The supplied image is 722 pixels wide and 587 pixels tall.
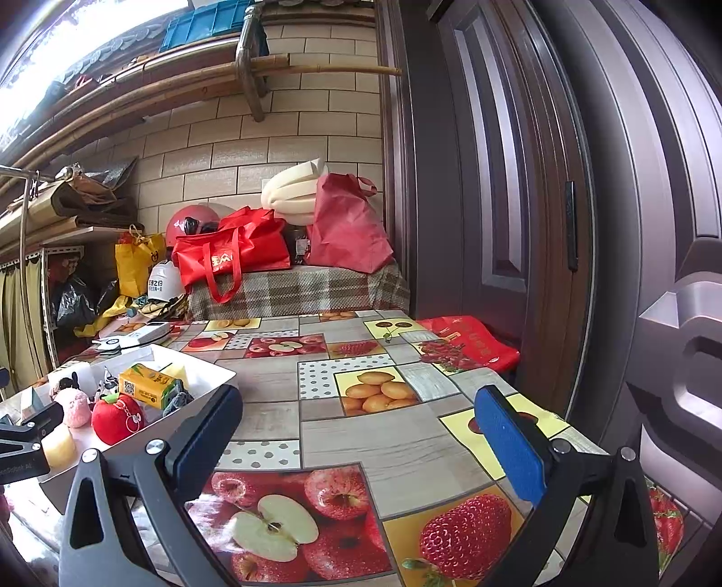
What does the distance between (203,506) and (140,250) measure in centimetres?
107.1

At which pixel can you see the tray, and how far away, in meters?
[212, 375], 0.345 meters

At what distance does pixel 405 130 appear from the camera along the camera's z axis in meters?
0.84

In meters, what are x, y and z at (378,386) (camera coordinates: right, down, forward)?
(0.030, 0.113, 0.383)

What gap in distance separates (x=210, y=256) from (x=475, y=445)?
868 millimetres

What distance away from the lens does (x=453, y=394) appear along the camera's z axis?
343 millimetres

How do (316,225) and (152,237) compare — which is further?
(152,237)

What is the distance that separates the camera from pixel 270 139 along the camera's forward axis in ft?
3.47

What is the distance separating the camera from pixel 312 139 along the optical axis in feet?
3.58

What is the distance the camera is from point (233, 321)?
0.72 meters

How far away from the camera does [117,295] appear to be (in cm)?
83.0

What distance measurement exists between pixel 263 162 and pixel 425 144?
70.5 centimetres

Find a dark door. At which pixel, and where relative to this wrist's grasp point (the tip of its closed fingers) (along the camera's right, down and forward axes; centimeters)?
(519, 203), offset (41.8, -30.2, 47.0)

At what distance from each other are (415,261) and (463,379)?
0.58m

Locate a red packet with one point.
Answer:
(469,346)

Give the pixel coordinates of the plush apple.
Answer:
[118, 418]

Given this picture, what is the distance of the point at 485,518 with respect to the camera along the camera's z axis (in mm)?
149

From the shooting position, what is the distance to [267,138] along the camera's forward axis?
41.43 inches

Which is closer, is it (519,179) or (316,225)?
(519,179)

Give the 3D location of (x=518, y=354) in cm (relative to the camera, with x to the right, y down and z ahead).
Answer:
(41.7, 12.5, 63.1)

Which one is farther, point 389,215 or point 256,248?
point 389,215
